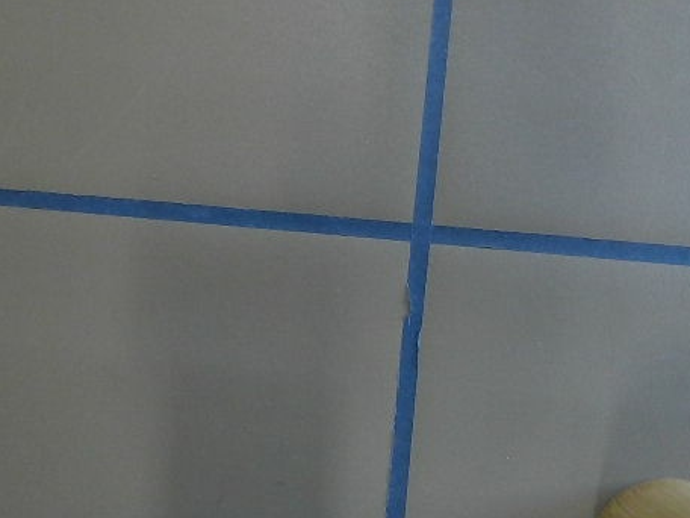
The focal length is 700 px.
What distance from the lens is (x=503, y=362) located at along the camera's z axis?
0.363 metres

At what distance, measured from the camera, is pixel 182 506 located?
370mm

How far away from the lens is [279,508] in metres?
0.367

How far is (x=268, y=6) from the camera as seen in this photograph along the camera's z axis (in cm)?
38.2

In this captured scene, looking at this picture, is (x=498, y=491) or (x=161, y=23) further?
(x=161, y=23)

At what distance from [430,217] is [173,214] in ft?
0.453

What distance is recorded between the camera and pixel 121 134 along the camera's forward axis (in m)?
0.384

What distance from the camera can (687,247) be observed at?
360 mm

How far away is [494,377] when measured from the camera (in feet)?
1.190

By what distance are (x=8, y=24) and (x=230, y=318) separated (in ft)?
0.675

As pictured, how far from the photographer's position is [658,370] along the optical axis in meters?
0.357

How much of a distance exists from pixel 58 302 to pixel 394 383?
185 mm

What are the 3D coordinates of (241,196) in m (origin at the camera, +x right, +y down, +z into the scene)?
(-0.056, -0.034, 0.377)

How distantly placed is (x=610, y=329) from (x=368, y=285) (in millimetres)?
128

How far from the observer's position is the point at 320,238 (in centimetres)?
37.3

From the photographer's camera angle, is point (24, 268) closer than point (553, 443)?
No

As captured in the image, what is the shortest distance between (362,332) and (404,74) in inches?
5.50

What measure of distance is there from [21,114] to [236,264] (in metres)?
0.146

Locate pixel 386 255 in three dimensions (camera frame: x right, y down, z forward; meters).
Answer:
(0.022, -0.002, 0.370)

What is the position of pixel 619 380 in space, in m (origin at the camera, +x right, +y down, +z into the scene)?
(0.142, 0.063, 0.358)

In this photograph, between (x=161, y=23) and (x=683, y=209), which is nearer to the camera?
(x=683, y=209)
